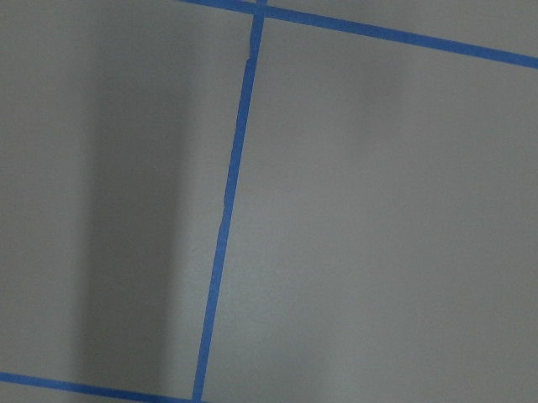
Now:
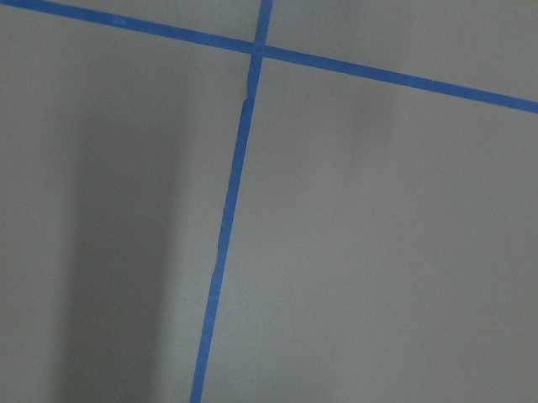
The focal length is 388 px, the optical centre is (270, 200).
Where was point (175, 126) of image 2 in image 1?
[182, 86]
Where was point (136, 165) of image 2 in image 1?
[146, 124]
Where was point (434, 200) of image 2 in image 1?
[431, 155]
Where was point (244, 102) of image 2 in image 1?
[247, 61]
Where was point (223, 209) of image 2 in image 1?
[228, 165]
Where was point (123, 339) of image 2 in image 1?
[138, 287]
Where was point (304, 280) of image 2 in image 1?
[306, 232]
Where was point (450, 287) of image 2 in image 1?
[446, 239]
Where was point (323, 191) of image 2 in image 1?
[323, 147]
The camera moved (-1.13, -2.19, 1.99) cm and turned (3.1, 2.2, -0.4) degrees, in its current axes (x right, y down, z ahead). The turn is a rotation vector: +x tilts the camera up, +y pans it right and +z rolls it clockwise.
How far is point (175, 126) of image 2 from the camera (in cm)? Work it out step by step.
Same point in image 1: (182, 86)
Lens distortion: small
Corrected for the turn = (182, 86) rotated by (-3.1, -2.2, 0.4) degrees = (168, 107)
Disparity in y = 107 - 126 = -19 px
Pixels from centre = 107 - 200 = -93 px
Depth = (focal length × move down - pixels from centre × move ahead) / disparity = (388 × (-2.19) - (-93) × 1.99) / (-19) = (-849.72 - (-185.07)) / (-19) = -664.65 / (-19) = 35.0 cm
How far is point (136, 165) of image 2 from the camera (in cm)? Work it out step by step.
Same point in image 1: (146, 124)
Lens distortion: small
Corrected for the turn = (146, 124) rotated by (-3.1, -2.2, 0.4) degrees = (131, 144)
Disparity in y = 144 - 165 = -21 px
Pixels from centre = 144 - 200 = -56 px
Depth = (focal length × move down - pixels from centre × move ahead) / disparity = (388 × (-2.19) - (-56) × 1.99) / (-21) = (-849.72 - (-111.44)) / (-21) = -738.28 / (-21) = 35.2 cm
